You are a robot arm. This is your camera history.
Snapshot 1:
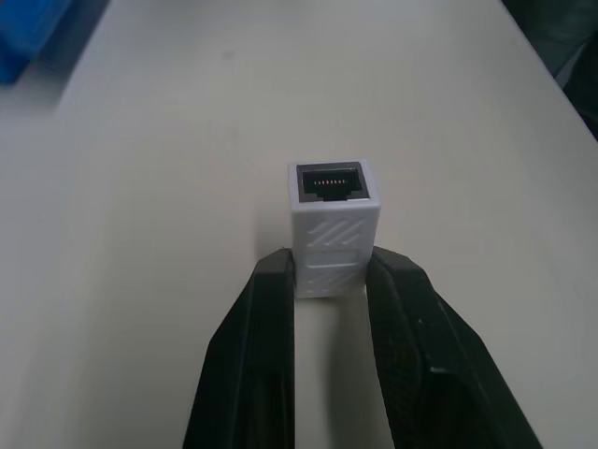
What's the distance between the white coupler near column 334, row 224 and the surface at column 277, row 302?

About 24 mm

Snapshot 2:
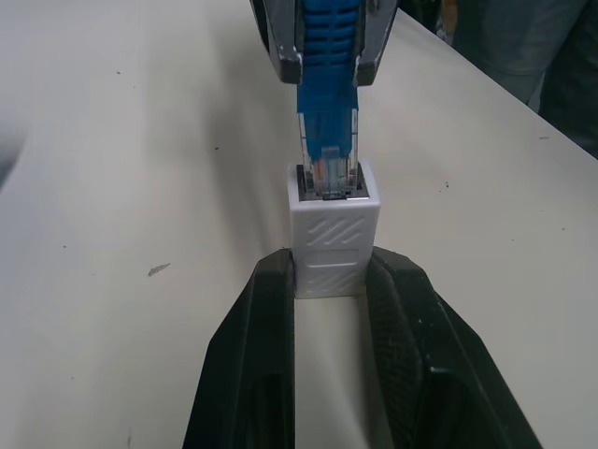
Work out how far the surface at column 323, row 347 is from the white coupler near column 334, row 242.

About 28 mm

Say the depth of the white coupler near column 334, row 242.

About 89 mm

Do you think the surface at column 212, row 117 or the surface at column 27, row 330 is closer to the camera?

The surface at column 27, row 330

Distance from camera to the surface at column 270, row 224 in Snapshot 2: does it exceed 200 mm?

No

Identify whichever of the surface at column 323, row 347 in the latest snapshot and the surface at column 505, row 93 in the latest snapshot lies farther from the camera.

The surface at column 505, row 93 in the latest snapshot

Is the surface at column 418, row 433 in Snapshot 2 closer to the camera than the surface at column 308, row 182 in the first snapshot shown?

Yes

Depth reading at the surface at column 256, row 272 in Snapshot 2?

About 80 mm

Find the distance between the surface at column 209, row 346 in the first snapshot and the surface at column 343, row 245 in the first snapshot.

About 39 mm

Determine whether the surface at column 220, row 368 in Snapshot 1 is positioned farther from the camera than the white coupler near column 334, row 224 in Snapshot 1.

No

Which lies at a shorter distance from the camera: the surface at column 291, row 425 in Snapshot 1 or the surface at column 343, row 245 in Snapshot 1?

The surface at column 291, row 425 in Snapshot 1

